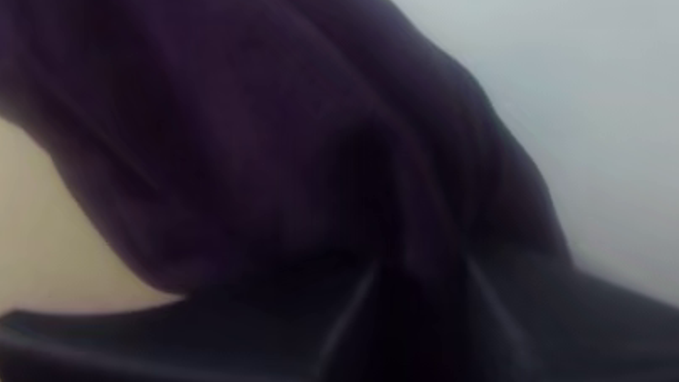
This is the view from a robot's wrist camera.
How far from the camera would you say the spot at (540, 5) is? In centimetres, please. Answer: 43.7 cm.
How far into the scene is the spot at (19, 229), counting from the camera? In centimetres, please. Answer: 32.9 cm.
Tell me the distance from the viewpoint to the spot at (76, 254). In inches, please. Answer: 13.3 in.
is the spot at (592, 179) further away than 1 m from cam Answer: No.
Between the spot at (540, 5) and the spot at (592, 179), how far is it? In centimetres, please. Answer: 17.9 cm.
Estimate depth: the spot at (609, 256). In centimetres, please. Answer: 55.7 cm.
